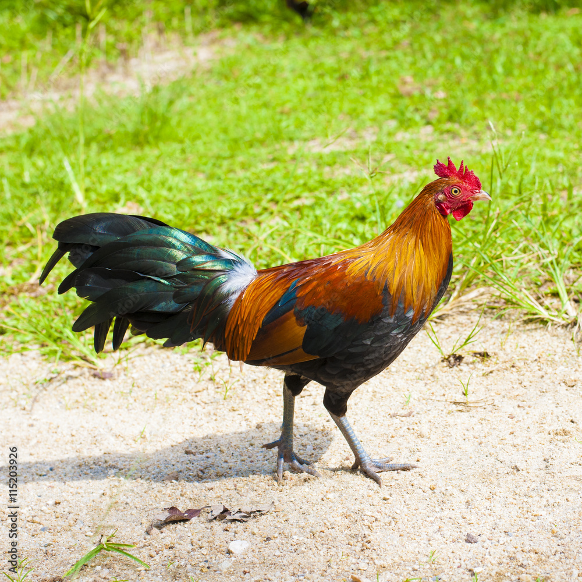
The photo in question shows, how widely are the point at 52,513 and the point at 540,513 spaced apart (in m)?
2.33

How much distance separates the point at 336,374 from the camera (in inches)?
103

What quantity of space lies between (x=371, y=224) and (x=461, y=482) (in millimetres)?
2469

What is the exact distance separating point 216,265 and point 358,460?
4.07ft

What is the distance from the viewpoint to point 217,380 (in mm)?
3830

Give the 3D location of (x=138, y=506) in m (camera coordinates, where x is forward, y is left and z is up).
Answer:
(2.85, 0.77, -1.09)

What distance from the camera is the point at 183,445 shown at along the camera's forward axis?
131 inches

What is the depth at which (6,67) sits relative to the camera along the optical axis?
1018 centimetres

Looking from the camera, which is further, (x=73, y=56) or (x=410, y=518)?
(x=73, y=56)

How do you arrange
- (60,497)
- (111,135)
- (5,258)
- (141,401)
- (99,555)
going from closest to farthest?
1. (99,555)
2. (60,497)
3. (141,401)
4. (5,258)
5. (111,135)

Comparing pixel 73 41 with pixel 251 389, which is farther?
pixel 73 41

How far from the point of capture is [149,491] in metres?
2.96

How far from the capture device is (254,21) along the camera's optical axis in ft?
35.8

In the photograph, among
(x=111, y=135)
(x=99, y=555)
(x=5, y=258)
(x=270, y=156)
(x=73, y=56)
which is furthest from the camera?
(x=73, y=56)

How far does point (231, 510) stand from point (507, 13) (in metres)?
9.47

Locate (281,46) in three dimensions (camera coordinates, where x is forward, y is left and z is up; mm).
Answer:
(9641, 154, 4181)

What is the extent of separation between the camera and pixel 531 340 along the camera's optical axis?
368 cm

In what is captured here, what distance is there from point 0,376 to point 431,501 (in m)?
3.11

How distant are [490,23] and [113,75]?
6.51m

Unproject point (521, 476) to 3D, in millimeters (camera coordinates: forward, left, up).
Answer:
(2676, -1091, -882)

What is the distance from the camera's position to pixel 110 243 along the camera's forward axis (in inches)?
108

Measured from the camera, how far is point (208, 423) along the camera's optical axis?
3492mm

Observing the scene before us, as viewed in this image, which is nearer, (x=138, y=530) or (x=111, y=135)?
(x=138, y=530)
